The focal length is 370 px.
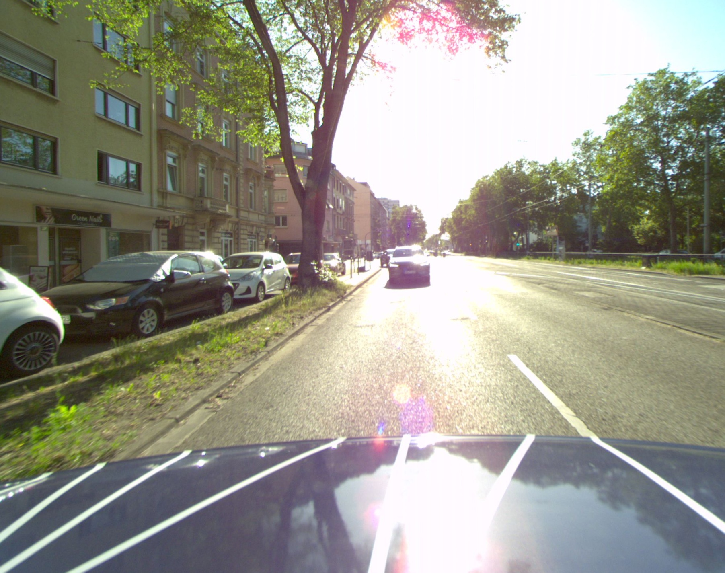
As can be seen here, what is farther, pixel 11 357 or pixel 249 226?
pixel 249 226

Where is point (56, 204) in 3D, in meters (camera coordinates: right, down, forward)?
(-10.26, -2.88, 13.68)

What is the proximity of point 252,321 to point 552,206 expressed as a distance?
205ft

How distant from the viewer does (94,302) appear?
633cm

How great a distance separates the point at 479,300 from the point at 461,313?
2.00 meters

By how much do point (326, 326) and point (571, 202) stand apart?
67263mm

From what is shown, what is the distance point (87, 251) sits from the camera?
1611cm

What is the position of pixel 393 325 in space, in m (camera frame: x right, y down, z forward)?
(0.73, 0.83, 8.09)

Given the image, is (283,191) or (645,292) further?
(283,191)

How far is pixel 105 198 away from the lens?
16.1 meters

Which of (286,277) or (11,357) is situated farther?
(286,277)

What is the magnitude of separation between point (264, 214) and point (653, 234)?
58617 millimetres

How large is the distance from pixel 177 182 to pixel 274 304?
13.9 metres

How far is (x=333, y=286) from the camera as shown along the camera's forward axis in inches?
466

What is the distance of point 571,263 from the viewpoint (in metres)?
26.2

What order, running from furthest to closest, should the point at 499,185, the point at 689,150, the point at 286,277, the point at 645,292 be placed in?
the point at 499,185, the point at 689,150, the point at 286,277, the point at 645,292

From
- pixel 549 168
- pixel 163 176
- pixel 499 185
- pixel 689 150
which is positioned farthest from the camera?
pixel 499 185

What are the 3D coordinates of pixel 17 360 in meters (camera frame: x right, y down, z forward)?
(-3.94, 0.81, 4.89)

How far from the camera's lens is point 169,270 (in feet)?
25.0

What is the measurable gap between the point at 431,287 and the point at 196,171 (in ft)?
52.8

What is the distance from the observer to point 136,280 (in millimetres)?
7114

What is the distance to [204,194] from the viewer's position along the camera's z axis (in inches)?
918

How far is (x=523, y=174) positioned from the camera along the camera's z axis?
63.8 m
